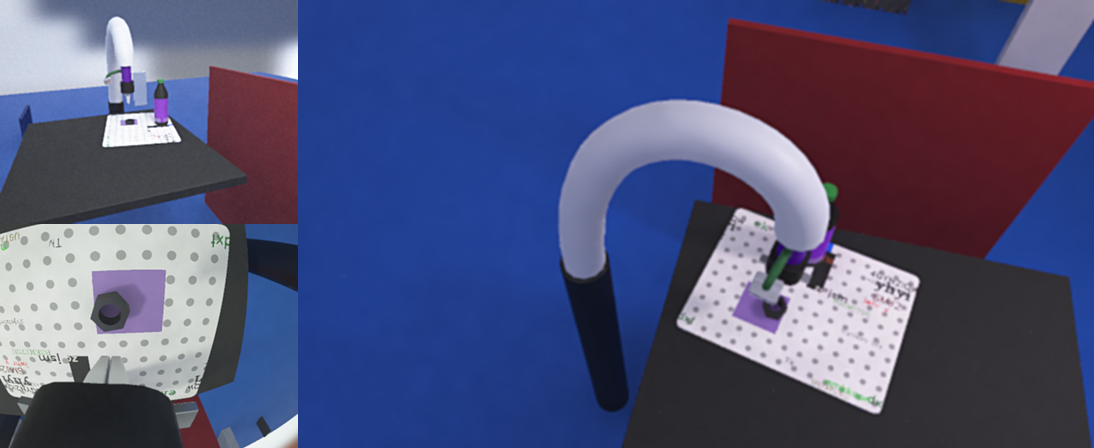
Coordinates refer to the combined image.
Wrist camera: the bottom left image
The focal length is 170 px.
How do the spot at pixel x=197, y=346 and the spot at pixel x=8, y=315 compare, which is closer to the camera?
Answer: spot at pixel x=8, y=315
How do the nut at pixel x=110, y=321 and the spot at pixel x=132, y=337 compare, which is closer to the camera?
Answer: nut at pixel x=110, y=321
How do the spot at pixel x=68, y=343 and the spot at pixel x=271, y=273 compare, which is closer to the camera?
Answer: spot at pixel x=68, y=343
